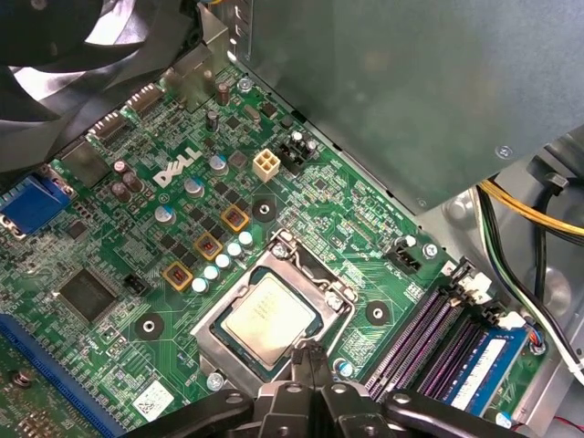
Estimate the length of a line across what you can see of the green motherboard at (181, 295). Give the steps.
Real span ≈ 16.0 cm
Edge pixels: (89, 392), (326, 146)
Span in the image = √((326 - 89)² + (392 - 146)²) = 342 px
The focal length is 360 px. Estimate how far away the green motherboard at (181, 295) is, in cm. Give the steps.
Distance from the camera = focal length · real span / span in the image = 360 · 16.0 / 342 = 16.8 cm
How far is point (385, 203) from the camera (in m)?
0.193
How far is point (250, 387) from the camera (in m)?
0.156
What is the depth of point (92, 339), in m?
0.155
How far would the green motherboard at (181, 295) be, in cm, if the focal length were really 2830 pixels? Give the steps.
Distance from the camera = focal length · real span / span in the image = 2830 · 16.0 / 342 = 132.4 cm
